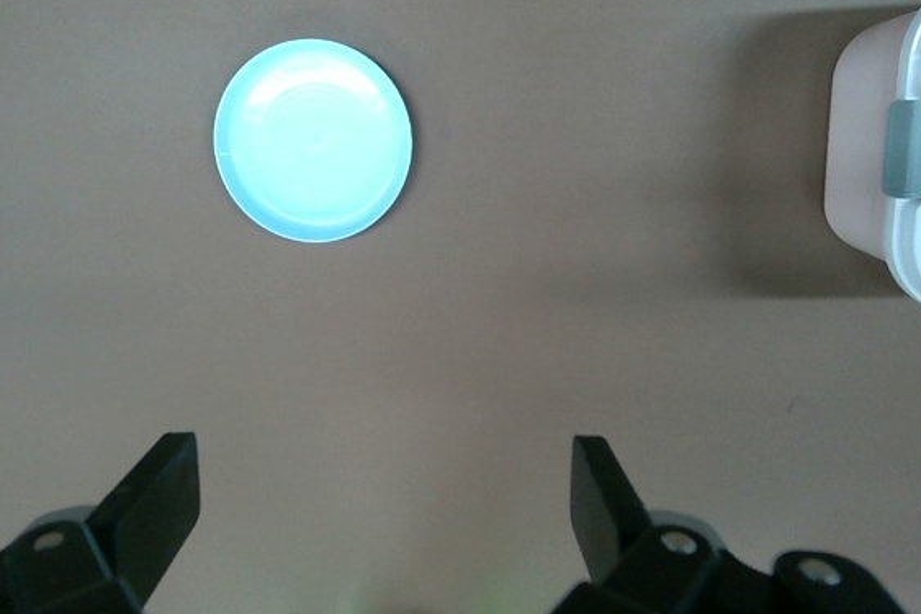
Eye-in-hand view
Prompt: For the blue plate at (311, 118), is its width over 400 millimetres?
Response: No.

